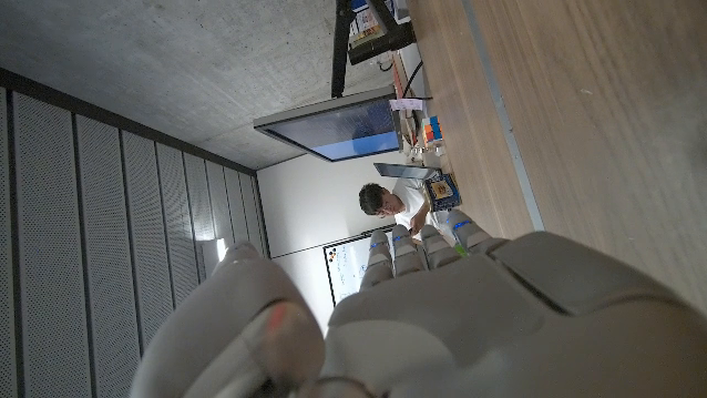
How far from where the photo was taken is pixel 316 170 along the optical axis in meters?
2.494

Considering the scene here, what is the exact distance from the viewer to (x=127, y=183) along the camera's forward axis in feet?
4.480

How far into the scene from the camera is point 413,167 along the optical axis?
869 millimetres

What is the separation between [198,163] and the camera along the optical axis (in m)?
1.903

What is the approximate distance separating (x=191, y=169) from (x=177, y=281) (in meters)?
0.745

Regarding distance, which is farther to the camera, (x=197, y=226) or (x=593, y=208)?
(x=197, y=226)

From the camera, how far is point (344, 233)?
2358 mm

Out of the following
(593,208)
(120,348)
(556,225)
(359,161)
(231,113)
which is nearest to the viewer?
(593,208)

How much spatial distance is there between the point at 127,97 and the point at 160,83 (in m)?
0.197

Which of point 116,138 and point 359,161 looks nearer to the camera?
point 116,138

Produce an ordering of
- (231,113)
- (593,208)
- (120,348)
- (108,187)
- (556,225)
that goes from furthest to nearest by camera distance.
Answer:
(231,113), (108,187), (120,348), (556,225), (593,208)

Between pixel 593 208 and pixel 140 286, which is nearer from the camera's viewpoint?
pixel 593 208

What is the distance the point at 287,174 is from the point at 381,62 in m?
1.594

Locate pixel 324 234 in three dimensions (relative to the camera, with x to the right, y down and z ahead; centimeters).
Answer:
(-28.4, 32.3, 239.3)

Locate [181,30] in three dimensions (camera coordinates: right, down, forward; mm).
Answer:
(-709, -636, 1047)

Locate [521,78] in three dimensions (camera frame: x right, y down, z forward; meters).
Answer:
(0.140, -0.092, 0.209)

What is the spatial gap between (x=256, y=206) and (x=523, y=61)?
2536mm

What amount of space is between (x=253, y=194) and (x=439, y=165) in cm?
206.7

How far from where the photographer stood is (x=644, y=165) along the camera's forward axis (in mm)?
123

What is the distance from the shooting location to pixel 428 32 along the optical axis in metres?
0.458

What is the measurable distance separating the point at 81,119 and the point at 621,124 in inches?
74.02

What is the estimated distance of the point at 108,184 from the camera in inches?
49.99

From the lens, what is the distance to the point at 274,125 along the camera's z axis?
25.60 inches
